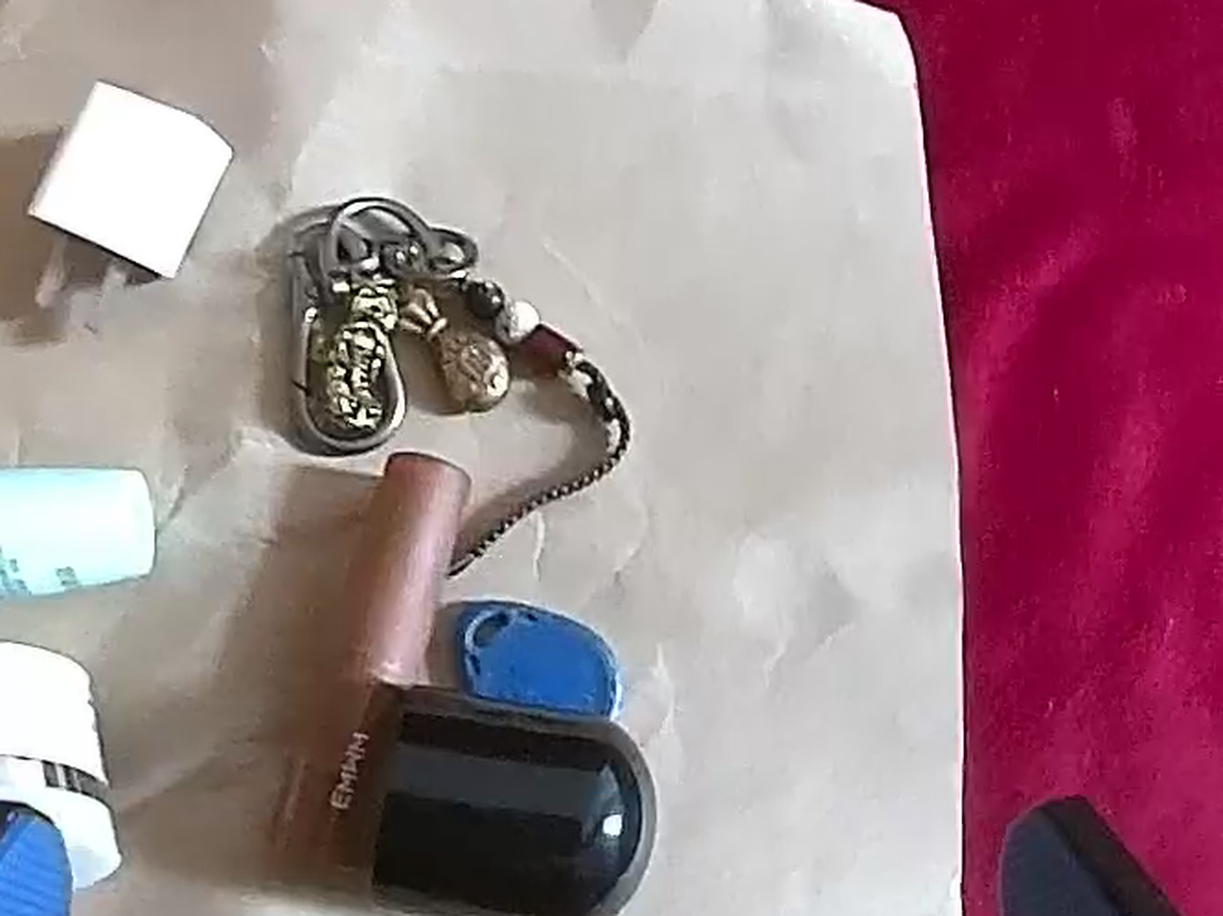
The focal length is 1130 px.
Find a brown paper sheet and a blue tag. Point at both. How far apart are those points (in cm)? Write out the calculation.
Brown paper sheet: pixel (681, 155), depth: about 22.6 cm
Blue tag: pixel (519, 653), depth: about 19.8 cm
Gap in the image plane: about 10.3 cm
Depth gap = 22.6 - 19.8 = 2.8 cm
Straight-line distance = sqrt(gap in the image plane^2 + depth gap^2) = sqrt(10.3^2 + 2.8^2) = 10.7 cm
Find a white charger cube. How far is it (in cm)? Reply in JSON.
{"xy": [129, 181], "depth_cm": 19.6}
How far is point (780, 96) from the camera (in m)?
0.23
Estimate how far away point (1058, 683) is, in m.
0.21
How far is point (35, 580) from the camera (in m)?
0.18
